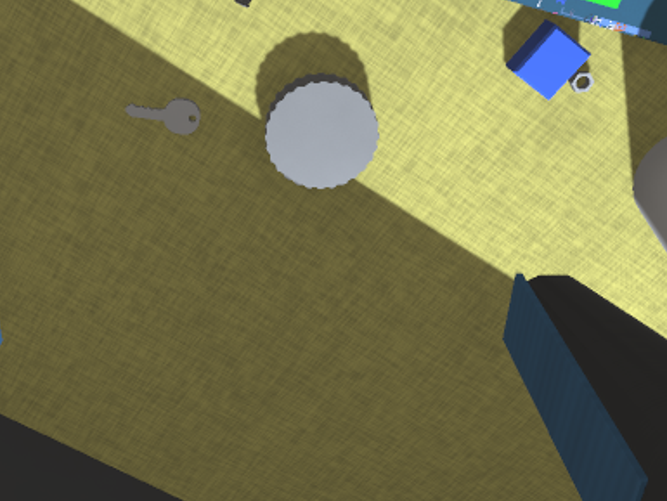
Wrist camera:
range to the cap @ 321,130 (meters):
0.354
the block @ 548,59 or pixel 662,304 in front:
block @ 548,59
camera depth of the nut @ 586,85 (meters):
0.369
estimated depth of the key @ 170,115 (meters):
0.356
